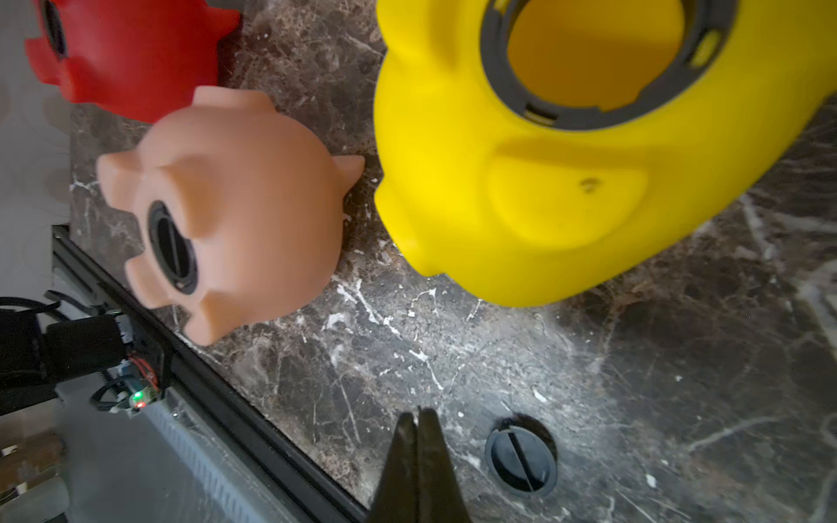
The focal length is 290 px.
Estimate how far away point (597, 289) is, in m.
0.144
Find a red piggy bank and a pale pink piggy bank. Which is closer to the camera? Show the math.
Red piggy bank: pixel (126, 57), depth ≈ 19.4 cm
Pale pink piggy bank: pixel (231, 184), depth ≈ 12.3 cm
Comparison: 12.3 < 19.4
Answer: pale pink piggy bank
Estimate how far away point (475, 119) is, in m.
0.068
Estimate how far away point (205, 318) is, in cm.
13.1
